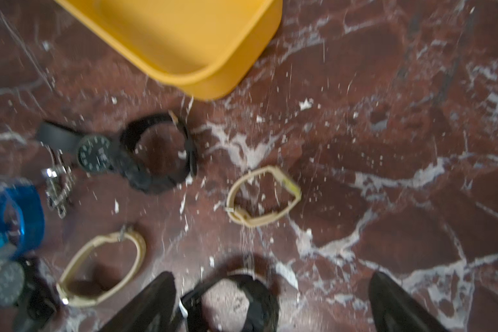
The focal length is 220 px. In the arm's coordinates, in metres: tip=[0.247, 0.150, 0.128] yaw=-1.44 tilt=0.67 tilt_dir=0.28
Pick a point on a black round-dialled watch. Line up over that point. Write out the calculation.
Black round-dialled watch: pixel (93, 155)
Spot straight below the gripper: (286, 238)
Offset right in the image ≈ -0.206 m
Offset up in the image ≈ 0.078 m
Image right, in the arm's axes = (cos(yaw), sin(yaw)) = (cos(-1.44), sin(-1.44)) = (0.130, -0.991)
Image up, in the arm's axes = (-sin(yaw), cos(yaw)) = (0.991, 0.130)
Move = offset right × image right + offset up × image up = -0.206 × (0.130, -0.991) + 0.078 × (0.991, 0.130) = (0.051, 0.214) m
Goal = tip + move = (0.247, 0.150) + (0.051, 0.214) = (0.298, 0.364) m
Length of the move = √(0.051² + 0.214²) = 0.220 m
Lined up before moving (within 0.02 m)? 0.220 ≥ 0.02, so no
